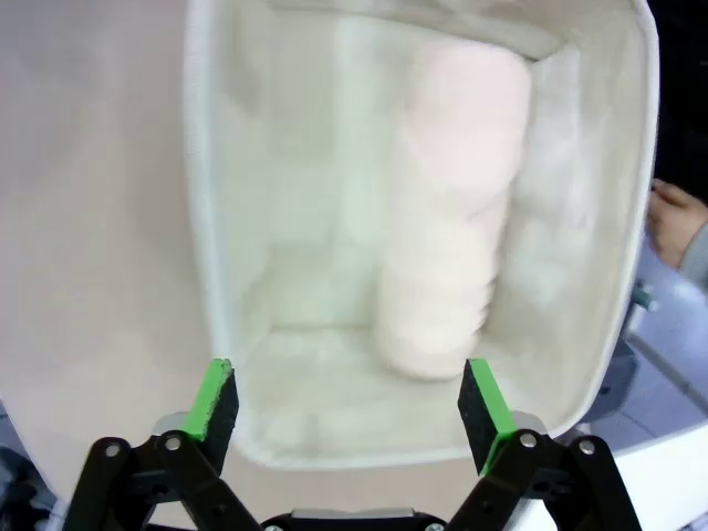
1. Can you tell how far the basket seen at (210, 221) is from the camera in mm? Answer in a sentence.
The camera sees the basket seen at (210, 221) at a depth of 156 millimetres.
2. Taking depth into account, what's the distance between the basket seen at (210, 221) and the spot at (608, 35) in mm? Answer in a sentence.
The 3D distance between the basket seen at (210, 221) and the spot at (608, 35) comes to 232 millimetres.
3. i need the depth for the spot at (149, 79)
Use mm. Answer in a sentence.
In camera coordinates, the spot at (149, 79) has a depth of 229 millimetres.
4. Order the spot at (259, 456) and the spot at (187, 169) by distance to the camera: which is closest? Answer in a sentence.
Comparing the spot at (259, 456) with the spot at (187, 169), the nearer to the camera is the spot at (259, 456).
